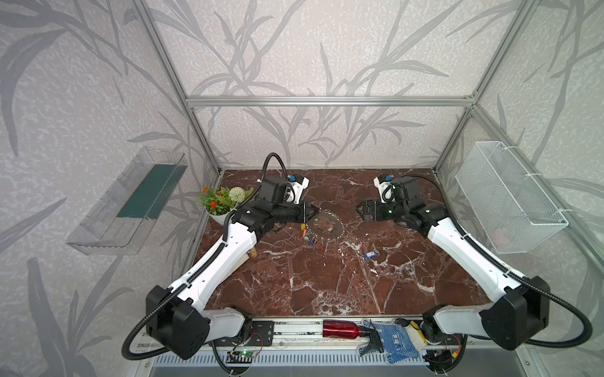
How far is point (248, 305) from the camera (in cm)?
81.6
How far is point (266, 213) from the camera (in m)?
0.559
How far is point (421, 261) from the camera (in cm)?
91.7
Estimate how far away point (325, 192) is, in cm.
114.7
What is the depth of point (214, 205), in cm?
89.9
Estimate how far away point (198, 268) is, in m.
0.434
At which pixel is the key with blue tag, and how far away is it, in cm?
(372, 254), 92.7 cm
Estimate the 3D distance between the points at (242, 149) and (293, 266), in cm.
65.2
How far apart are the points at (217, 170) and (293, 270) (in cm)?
71.1
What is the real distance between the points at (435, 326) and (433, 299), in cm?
18.9
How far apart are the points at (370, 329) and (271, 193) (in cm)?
54.5
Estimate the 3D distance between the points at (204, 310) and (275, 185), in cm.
32.1
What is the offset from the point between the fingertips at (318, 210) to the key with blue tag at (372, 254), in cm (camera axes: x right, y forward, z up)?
21.7, 17.2, -19.0
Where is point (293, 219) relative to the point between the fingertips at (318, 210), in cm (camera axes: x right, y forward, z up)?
-7.2, -8.9, -1.8
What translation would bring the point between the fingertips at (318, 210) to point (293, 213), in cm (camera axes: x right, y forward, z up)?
-7.2, -9.9, 0.0
